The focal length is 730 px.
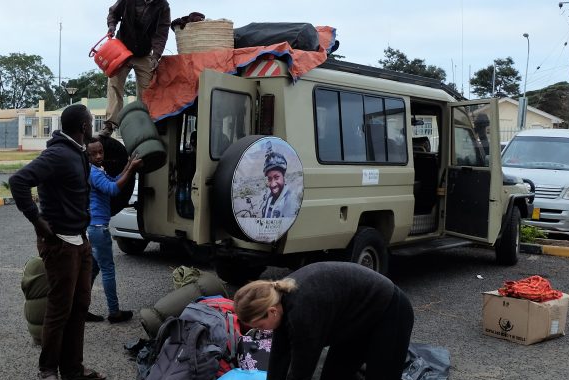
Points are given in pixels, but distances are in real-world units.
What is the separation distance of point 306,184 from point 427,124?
314cm

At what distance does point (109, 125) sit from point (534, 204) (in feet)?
28.1

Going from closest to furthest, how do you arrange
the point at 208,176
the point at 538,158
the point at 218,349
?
the point at 218,349, the point at 208,176, the point at 538,158

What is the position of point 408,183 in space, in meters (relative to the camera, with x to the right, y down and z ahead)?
(1.40, -0.07, 8.45)

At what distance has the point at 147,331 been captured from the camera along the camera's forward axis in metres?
5.68

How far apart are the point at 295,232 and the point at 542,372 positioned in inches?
93.5

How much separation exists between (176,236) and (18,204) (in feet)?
7.90

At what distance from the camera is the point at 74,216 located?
493 centimetres

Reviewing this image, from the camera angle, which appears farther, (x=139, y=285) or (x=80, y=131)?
(x=139, y=285)

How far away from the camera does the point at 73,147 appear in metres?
5.00

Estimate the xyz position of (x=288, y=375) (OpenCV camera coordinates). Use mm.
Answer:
(19, 846, 3306)

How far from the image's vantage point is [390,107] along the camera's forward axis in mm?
8267

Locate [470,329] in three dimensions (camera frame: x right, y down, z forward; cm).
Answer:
(174, 131, 695)

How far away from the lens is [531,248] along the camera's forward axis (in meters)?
11.5

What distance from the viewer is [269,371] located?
3.46 meters

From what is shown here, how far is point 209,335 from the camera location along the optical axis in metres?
4.83

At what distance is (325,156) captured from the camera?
719 centimetres

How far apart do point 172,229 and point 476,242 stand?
13.4ft

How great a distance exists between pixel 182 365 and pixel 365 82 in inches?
169

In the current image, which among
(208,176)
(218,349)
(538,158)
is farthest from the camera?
(538,158)

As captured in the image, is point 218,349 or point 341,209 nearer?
point 218,349

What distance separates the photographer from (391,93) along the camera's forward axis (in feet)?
27.2

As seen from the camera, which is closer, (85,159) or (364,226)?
(85,159)
